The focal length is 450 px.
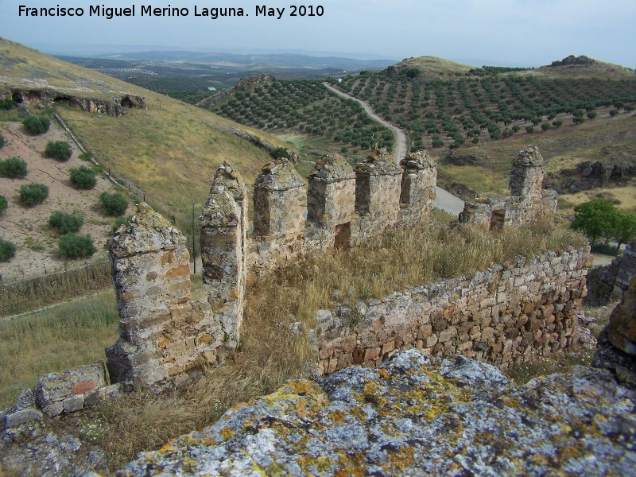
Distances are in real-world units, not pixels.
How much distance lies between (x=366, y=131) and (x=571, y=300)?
41.5 meters

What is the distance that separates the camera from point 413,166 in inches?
289

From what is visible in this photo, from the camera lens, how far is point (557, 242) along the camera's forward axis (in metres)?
7.61

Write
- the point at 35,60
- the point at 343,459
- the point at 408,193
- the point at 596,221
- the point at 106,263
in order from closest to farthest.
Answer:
the point at 343,459 → the point at 408,193 → the point at 106,263 → the point at 596,221 → the point at 35,60

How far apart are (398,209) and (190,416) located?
15.9 ft

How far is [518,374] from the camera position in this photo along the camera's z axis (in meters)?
6.05

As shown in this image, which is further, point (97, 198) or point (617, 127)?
point (617, 127)

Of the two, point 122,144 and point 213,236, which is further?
point 122,144

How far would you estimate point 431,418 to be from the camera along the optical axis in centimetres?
243

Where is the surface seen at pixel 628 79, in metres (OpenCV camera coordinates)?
(40.80, -20.95, 58.69)

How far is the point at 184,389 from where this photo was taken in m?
4.14

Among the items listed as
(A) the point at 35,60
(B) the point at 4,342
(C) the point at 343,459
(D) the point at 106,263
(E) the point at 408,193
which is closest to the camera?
(C) the point at 343,459

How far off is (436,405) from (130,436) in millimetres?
2333

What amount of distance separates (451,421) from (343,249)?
14.7 feet

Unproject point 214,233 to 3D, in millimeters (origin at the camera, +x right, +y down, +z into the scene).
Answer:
(-1025, -51, 4410)

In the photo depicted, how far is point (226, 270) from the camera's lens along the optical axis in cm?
454

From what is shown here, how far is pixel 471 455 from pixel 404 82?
72847mm

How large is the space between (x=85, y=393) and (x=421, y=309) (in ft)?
13.1

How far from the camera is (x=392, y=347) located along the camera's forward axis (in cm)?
578

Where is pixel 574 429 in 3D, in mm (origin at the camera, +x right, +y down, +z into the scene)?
(1209, 902, 2105)

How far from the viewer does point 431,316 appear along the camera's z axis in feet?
19.9

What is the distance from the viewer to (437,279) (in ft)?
20.2

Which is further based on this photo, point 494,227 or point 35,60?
point 35,60
